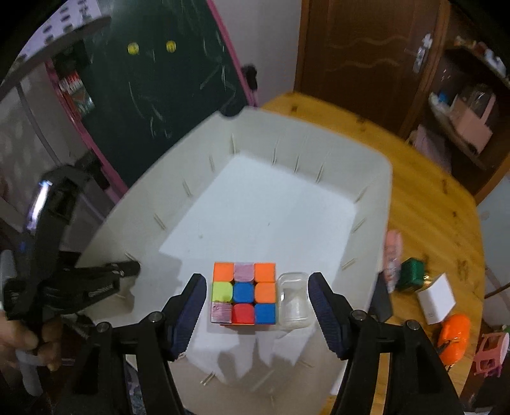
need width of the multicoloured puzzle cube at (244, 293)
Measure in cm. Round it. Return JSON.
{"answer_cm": 5}
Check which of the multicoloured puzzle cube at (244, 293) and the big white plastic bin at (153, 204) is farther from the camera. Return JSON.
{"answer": "big white plastic bin"}
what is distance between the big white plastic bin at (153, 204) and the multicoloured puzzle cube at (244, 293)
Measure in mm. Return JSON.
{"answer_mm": 147}
